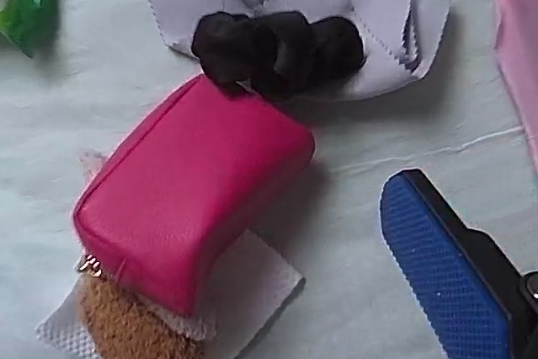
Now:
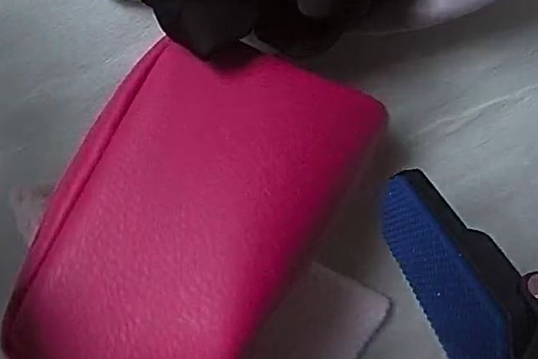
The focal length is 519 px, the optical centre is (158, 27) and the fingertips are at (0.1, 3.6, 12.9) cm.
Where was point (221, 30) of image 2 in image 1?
[232, 74]
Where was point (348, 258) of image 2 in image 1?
[276, 236]
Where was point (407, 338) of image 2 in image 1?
[311, 311]
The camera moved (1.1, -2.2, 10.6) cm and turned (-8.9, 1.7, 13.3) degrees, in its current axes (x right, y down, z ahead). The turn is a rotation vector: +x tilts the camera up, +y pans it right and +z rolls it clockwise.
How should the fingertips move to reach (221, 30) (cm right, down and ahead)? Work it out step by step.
Same point in image 1: (232, 74)
Lens distortion: small
With the camera's turn undone = (232, 74) rotated by (8.9, -1.7, -13.3) degrees = (216, -23)
Shift in y = -23 - 30 = -53 px
Pixels from centre = -23 - 27 = -50 px
Depth = (focal length * move down - pixels from centre * move ahead) / shift = (519 * (-2.2) - (-50) * 10.6) / (-53) = (-1141.8 - (-530)) / (-53) = -611.8 / (-53) = 11.5 cm
Right of the camera = (x - centre x) * depth / focal length = (221 - 158) * 11.5 / 519 = 1.4 cm
Down from the camera = (y - centre y) * depth / focal length = (30 - 27) * 11.5 / 519 = 0.1 cm
Offset = (right, down, depth) - fingertips = (1.4, 0.1, 11.5) - (0.1, 3.6, 12.9) = (1.3, -3.5, -1.4) cm
Between the fingers? no
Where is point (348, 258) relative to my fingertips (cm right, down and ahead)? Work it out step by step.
Same point in image 1: (276, 236)
Lens distortion: noticeable, but triangulation still works here
With the camera's turn undone = (276, 236) rotated by (8.9, -1.7, -13.3) degrees = (289, 118)
Shift in y = 118 - 258 = -140 px
Pixels from centre = 118 - 27 = 91 px
Depth = (focal length * move down - pixels from centre * move ahead) / shift = (519 * (-2.2) - 91 * 10.6) / (-140) = (-1141.8 - 964.6) / (-140) = -2106.4 / (-140) = 15.0 cm
Right of the camera ~ 6.3 cm
Down from the camera ~ 7.6 cm
Offset = (right, down, depth) - fingertips = (6.3, 7.6, 15.0) - (0.1, 3.6, 12.9) = (6.2, 4.0, 2.1) cm
Between the fingers? no
